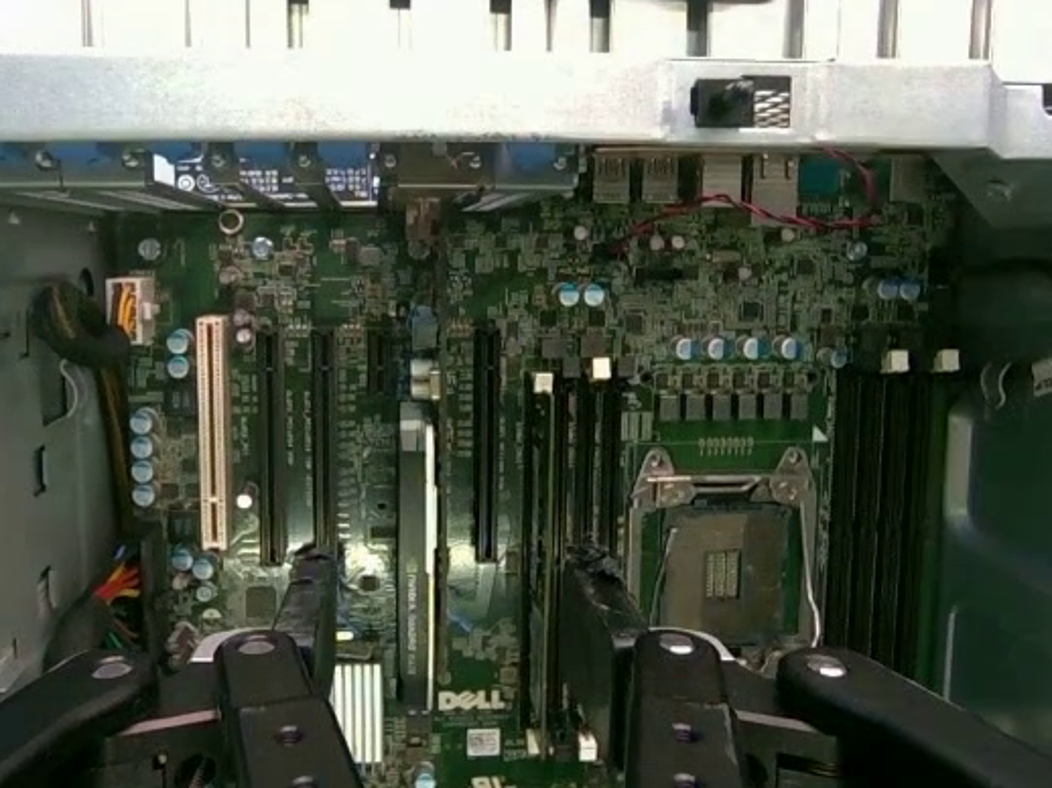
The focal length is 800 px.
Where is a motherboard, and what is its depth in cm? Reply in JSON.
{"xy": [321, 421], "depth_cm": 30.3}
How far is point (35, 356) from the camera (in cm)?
24.0
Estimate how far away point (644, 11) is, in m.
0.318
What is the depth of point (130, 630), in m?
0.280
